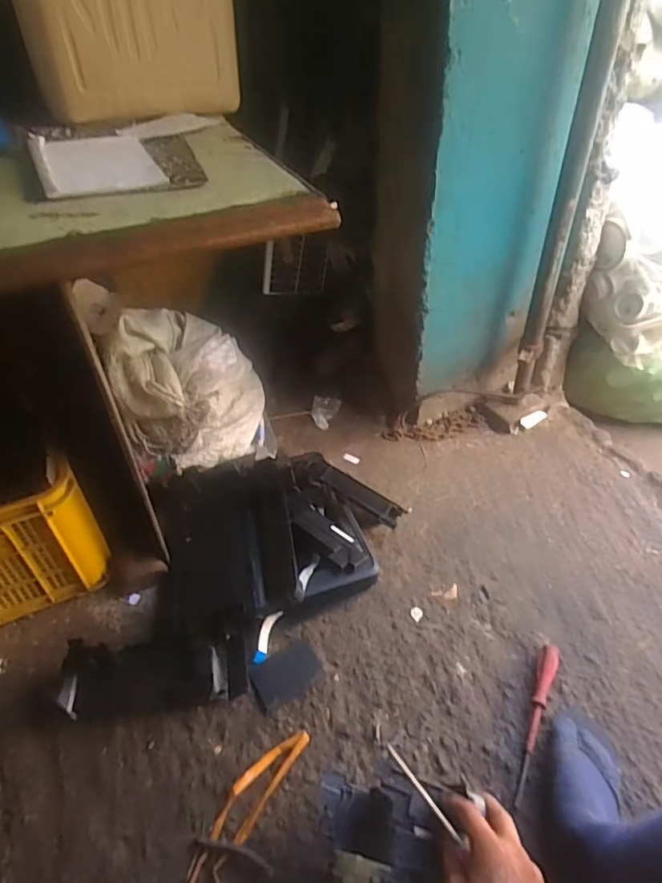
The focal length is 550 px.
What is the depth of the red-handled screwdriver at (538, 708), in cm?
92.9
